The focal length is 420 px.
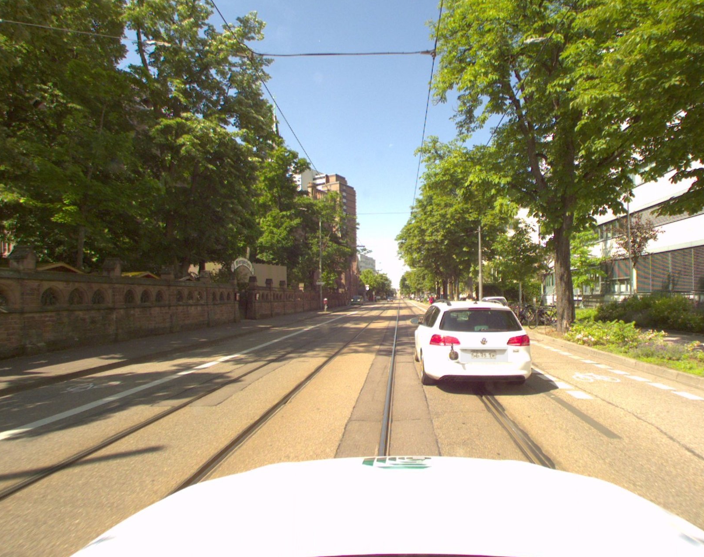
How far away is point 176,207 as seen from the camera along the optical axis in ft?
77.2

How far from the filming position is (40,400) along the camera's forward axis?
25.1 ft

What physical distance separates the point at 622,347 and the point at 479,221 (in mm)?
24086

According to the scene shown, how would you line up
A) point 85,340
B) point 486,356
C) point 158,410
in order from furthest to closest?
1. point 85,340
2. point 158,410
3. point 486,356

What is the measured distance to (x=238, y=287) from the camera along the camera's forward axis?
86.3 feet

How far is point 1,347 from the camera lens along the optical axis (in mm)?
11230

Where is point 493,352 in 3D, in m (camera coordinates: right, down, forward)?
(2.02, 1.05, 5.83)

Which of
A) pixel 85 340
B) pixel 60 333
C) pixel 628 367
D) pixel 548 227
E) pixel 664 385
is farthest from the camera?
pixel 548 227

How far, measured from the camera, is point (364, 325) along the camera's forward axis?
22.6 meters

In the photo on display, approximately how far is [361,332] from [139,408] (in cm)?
1276

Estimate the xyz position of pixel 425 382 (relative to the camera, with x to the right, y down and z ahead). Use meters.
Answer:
(1.18, 1.64, 6.60)

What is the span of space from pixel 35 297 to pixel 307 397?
31.6 feet

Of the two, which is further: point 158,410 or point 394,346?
point 394,346

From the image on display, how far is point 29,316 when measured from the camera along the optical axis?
12.0 m

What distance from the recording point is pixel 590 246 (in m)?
30.2

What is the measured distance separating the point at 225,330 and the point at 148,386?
13.2 m

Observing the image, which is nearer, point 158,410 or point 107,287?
point 158,410

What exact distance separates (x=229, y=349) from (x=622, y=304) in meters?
18.2

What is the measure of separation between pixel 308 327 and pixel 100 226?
36.5 ft

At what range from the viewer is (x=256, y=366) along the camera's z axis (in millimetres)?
9847

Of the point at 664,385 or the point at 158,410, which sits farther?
the point at 664,385

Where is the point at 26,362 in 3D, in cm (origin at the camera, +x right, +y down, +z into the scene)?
(-799, 208, 1124)

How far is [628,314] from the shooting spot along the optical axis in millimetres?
17888
